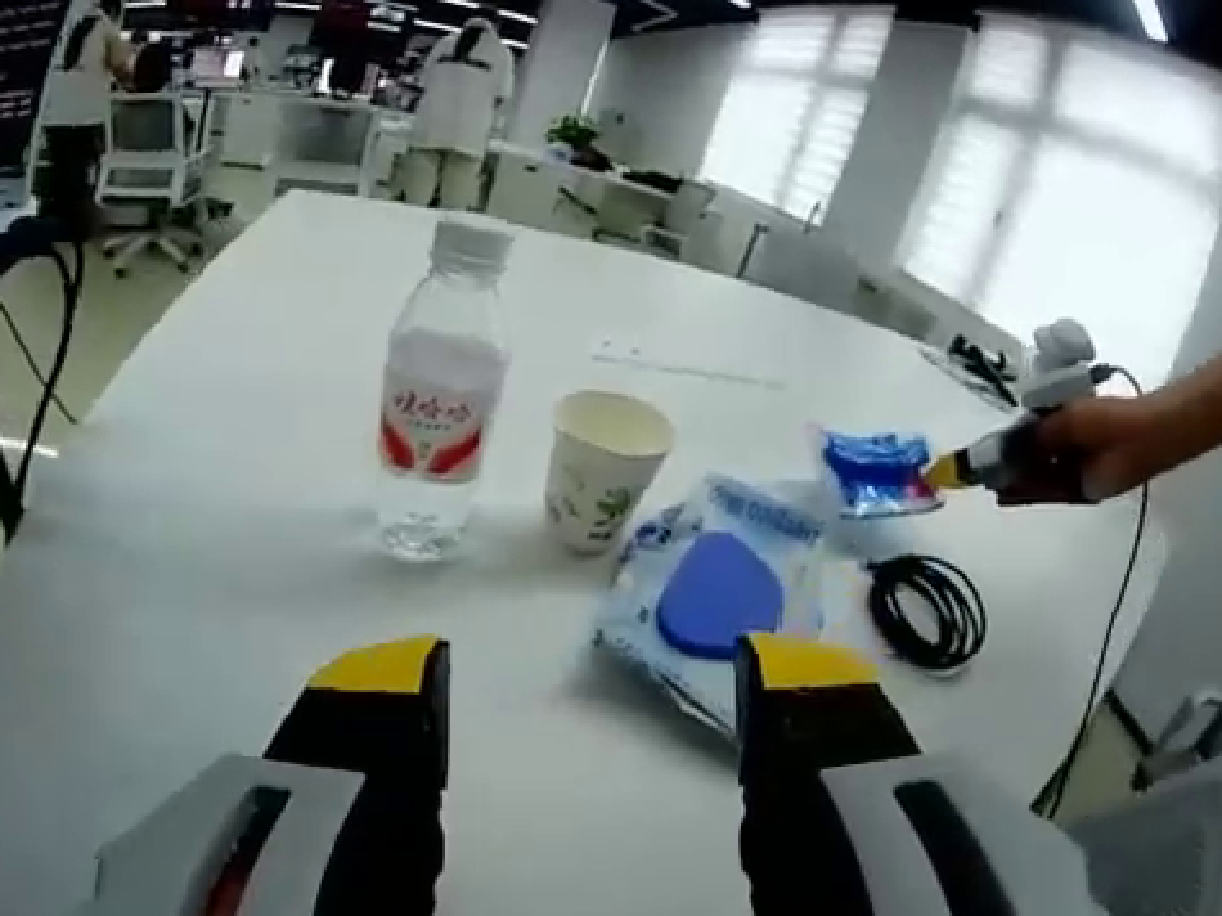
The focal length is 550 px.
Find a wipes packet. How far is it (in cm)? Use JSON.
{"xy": [716, 593], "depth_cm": 30.9}
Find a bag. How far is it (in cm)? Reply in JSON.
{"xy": [875, 469], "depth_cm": 41.8}
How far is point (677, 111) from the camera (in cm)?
500.0
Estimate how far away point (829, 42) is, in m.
3.206
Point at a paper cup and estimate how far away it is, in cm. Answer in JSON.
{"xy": [605, 472], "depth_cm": 28.5}
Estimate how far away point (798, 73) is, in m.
3.530
